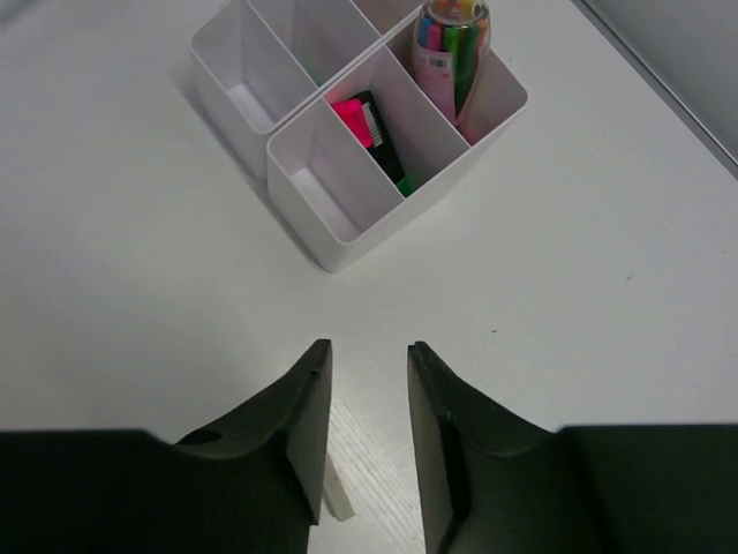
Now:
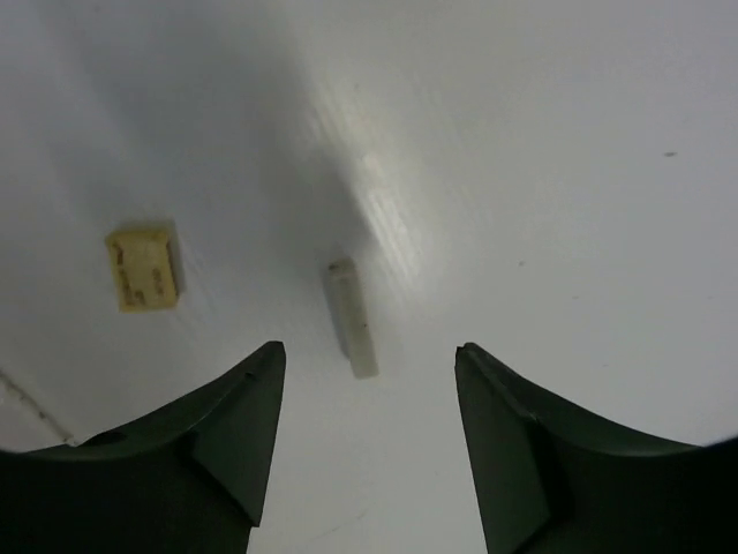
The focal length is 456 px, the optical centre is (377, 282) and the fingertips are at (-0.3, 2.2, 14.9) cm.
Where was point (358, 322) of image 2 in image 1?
[331, 476]
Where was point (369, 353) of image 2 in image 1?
[345, 499]
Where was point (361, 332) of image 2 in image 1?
[335, 483]
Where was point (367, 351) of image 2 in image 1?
[343, 497]
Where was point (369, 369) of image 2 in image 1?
[347, 511]
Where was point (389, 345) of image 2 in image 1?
[359, 496]
